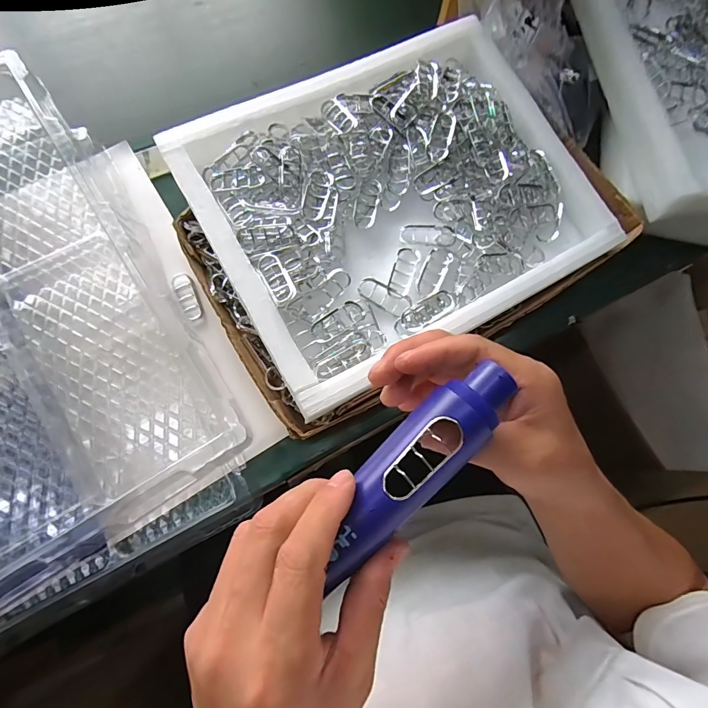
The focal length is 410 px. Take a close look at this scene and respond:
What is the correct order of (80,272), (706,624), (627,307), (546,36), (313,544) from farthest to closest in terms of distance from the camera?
(627,307) > (546,36) > (80,272) > (706,624) > (313,544)

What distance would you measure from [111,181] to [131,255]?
0.475ft

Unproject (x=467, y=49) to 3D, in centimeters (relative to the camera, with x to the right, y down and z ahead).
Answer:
(11.9, -32.1, 42.3)

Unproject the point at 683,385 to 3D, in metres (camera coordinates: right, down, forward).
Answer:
(0.631, 0.059, 0.771)

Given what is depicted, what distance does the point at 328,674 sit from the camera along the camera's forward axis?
0.178m

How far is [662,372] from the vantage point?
77.2cm

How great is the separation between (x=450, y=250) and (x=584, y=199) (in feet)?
0.488

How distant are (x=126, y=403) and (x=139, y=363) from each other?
0.033m

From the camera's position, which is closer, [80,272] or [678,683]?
[678,683]

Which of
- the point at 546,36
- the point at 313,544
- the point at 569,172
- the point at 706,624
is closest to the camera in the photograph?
the point at 313,544

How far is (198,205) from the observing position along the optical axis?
34.7cm

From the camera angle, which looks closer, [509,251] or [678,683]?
[678,683]

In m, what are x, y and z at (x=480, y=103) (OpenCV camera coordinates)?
(0.128, -0.252, 0.405)

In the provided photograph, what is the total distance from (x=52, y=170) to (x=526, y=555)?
59.7cm

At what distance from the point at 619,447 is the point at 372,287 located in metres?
0.662

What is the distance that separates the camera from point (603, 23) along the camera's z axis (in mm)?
440

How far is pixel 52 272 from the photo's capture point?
0.347m

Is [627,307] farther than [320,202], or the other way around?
[627,307]

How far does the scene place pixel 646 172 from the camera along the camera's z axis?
1.323 ft

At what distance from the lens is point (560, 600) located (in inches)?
15.06

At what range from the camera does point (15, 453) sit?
304mm

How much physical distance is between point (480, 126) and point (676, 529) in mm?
726

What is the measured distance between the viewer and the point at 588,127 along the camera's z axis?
1.564 feet
